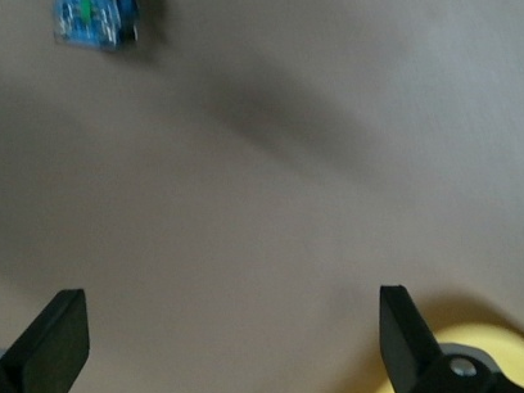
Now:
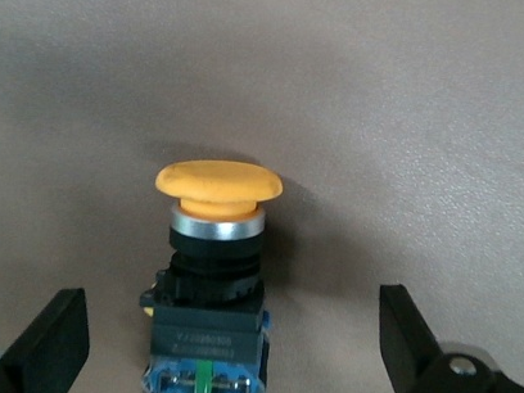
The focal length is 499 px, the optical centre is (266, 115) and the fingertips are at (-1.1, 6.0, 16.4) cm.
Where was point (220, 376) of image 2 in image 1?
[94, 3]
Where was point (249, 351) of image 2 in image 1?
out of view
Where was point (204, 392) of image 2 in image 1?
[86, 14]
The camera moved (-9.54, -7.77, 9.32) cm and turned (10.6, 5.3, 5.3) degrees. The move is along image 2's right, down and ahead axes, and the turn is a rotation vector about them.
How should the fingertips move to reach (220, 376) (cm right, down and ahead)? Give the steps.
Same point in image 1: (94, 3)
Lens distortion: small
With the camera's turn undone = (94, 3) rotated by (-10.6, -5.3, -5.3) degrees = (39, 113)
Disparity in y = 113 - 376 = -263 px
Pixels from centre = 113 - 115 = -2 px
Depth = (focal length * move down - pixels from centre * move ahead) / disparity = (499 * (-7.77) - (-2) * 9.32) / (-263) = (-3877.23 - (-18.64)) / (-263) = -3858.59 / (-263) = 14.7 cm
Right of the camera = (x - centre x) * depth / focal length = (220 - 266) * 14.7 / 499 = -1.4 cm
Down from the camera = (y - centre y) * depth / focal length = (376 - 115) * 14.7 / 499 = 7.7 cm
Offset = (right, down, depth) - fingertips = (-1.4, 7.7, 14.7) - (-1.1, 6.0, 16.4) = (-0.3, 1.7, -1.7) cm
Between the fingers? maybe
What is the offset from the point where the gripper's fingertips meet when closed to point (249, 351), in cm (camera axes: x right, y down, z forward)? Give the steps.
Same point in image 1: out of view, so can't triangulate
Depth: about 14.5 cm
Right of the camera = (x - centre x) * depth / focal length = (249 - 266) * 14.5 / 499 = -0.5 cm
Down from the camera = (y - centre y) * depth / focal length = (351 - 115) * 14.5 / 499 = 6.9 cm
Offset = (right, down, depth) - fingertips = (-0.5, 6.9, 14.5) - (-1.1, 6.0, 16.4) = (0.6, 0.9, -1.9) cm
Between the fingers? yes
